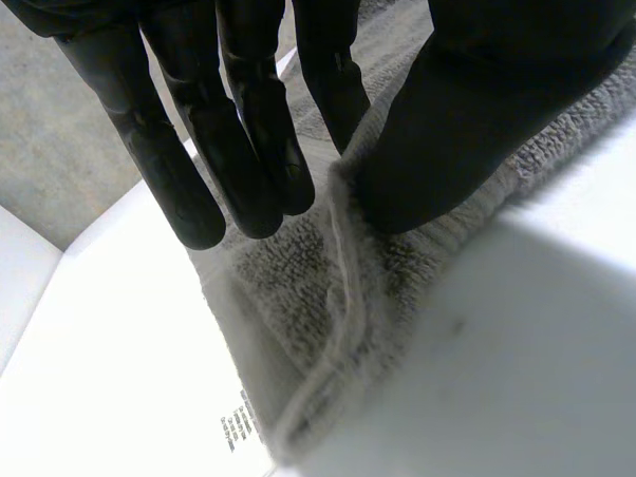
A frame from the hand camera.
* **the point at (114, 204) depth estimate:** 63.2 cm
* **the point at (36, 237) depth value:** 60.7 cm
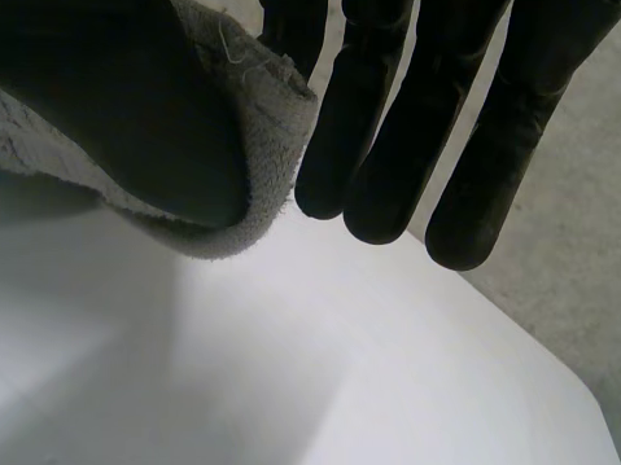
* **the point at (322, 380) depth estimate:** 28.9 cm
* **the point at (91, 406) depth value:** 18.6 cm
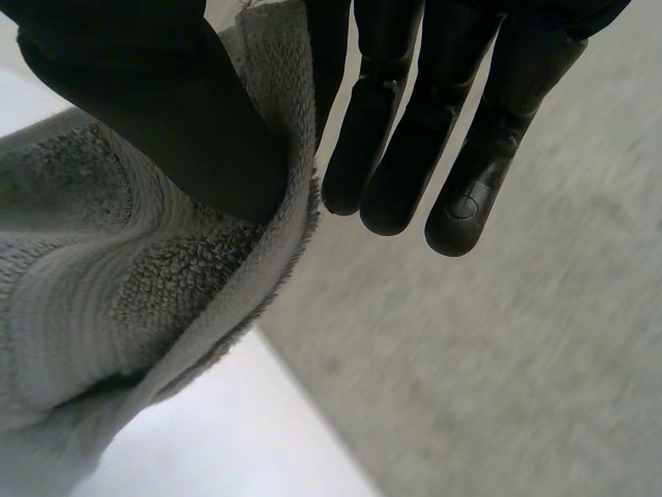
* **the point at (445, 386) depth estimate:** 64.6 cm
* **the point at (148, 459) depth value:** 39.4 cm
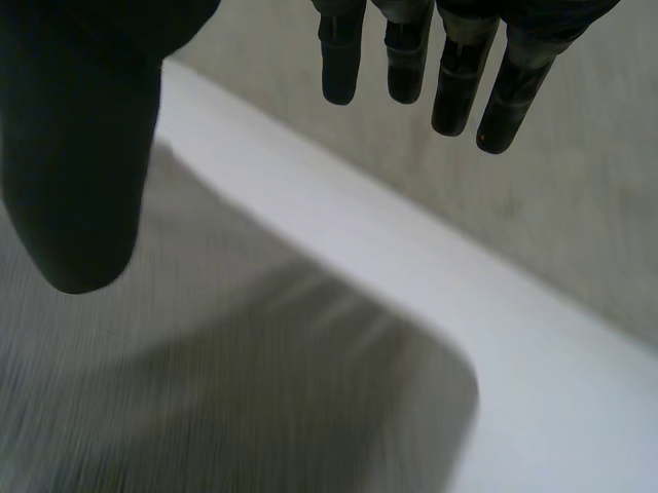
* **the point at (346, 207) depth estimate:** 59.0 cm
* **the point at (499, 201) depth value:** 61.2 cm
